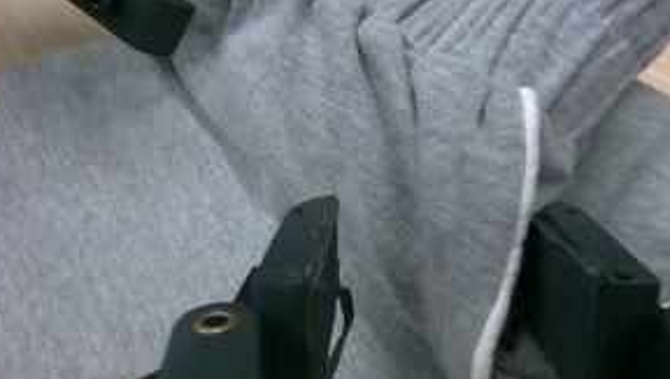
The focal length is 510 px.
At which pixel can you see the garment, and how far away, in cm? (417,112), 10 cm
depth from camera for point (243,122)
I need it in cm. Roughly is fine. Approximately 16 cm.
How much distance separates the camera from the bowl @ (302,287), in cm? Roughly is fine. This photo doesn't show any bowl.
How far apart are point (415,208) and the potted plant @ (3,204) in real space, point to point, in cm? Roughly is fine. This image doesn't seem to have a potted plant in it.
